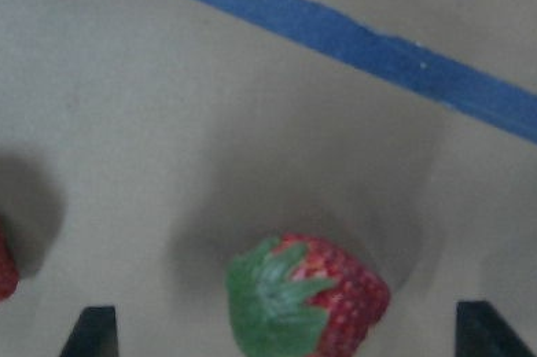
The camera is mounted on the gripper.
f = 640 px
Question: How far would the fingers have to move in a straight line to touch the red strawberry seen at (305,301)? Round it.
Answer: about 4 cm

